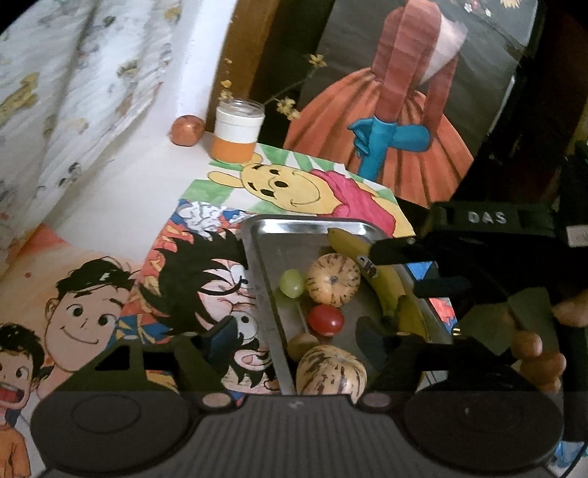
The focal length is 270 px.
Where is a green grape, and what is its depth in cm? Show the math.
Pixel: (291, 282)
Endpoints: (282, 274), (302, 294)
Size in the image = √((302 - 282)² + (294 - 274)²) = 28 px
Real size ≈ 2.7 cm
Distance from the camera = focal length × real size / size in the image = 270 × 2.7 / 28 = 26.0 cm
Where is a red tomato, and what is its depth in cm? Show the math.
Pixel: (325, 320)
Endpoints: (308, 313), (342, 327)
Size in the image = √((342 - 308)² + (327 - 313)²) = 37 px
Real size ≈ 3.3 cm
Distance from the camera = focal length × real size / size in the image = 270 × 3.3 / 37 = 24.1 cm
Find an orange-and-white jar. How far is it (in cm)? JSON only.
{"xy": [237, 131], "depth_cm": 41.0}
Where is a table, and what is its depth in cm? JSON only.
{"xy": [150, 178], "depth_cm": 35.0}
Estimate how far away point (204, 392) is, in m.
0.06
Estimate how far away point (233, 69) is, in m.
0.43
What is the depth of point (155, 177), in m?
0.36
